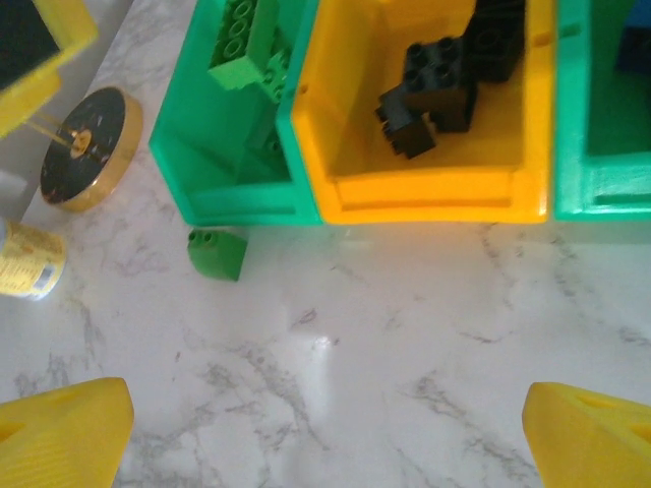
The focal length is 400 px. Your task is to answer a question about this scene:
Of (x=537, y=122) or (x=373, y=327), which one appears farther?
(x=373, y=327)

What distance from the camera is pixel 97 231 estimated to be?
415 millimetres

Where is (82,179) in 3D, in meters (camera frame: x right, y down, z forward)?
(-0.259, -0.073, 0.425)

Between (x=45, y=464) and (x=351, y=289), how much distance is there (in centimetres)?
19.6

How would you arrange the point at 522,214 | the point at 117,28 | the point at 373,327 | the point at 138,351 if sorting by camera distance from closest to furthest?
the point at 522,214, the point at 373,327, the point at 138,351, the point at 117,28

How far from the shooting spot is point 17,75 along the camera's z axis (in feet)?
0.412

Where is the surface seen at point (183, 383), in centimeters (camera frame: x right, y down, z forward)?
(-10.4, 10.0, 29.3)

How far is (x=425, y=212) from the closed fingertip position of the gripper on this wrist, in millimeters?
136

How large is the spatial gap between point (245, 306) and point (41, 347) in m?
0.257

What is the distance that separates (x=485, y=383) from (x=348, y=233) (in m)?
0.122

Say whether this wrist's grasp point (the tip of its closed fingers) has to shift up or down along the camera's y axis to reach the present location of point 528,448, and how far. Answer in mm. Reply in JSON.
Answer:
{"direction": "down", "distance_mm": 57}

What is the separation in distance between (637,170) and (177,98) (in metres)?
0.273

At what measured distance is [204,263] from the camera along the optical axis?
29.2 cm

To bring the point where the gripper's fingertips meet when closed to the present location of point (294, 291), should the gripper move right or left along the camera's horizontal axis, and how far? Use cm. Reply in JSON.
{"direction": "left", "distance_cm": 2.2}

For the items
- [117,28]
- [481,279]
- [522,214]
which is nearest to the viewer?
[522,214]

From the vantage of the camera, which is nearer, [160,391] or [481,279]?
[481,279]

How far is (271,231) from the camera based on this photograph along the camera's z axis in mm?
300

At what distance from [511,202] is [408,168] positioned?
8.4 cm

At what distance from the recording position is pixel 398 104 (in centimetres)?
23.4

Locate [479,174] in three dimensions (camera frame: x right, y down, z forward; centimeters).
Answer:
(7.1, -3.4, 18.5)

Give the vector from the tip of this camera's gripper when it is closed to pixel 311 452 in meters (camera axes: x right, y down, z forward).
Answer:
(-0.008, 0.083, 0.137)

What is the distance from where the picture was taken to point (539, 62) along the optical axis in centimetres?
15.4

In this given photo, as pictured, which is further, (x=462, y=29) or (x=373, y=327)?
(x=462, y=29)

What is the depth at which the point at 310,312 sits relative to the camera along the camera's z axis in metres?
0.261

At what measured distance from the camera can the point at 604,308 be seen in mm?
185

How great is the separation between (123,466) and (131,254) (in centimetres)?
17.7

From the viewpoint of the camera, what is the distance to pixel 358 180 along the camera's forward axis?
215 mm
